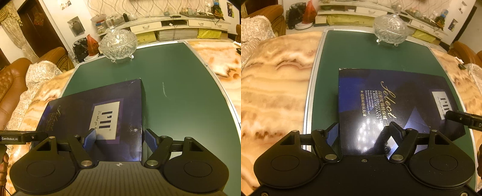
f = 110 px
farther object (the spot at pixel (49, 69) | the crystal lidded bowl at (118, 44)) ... the spot at pixel (49, 69)
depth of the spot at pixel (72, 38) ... 1.732 metres
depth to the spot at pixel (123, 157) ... 0.114 metres
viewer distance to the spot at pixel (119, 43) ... 0.355 metres
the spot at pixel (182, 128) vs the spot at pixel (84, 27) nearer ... the spot at pixel (182, 128)
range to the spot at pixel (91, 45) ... 1.633 metres
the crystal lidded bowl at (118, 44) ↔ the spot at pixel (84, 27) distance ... 1.742 metres
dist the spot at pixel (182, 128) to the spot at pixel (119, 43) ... 0.331 metres
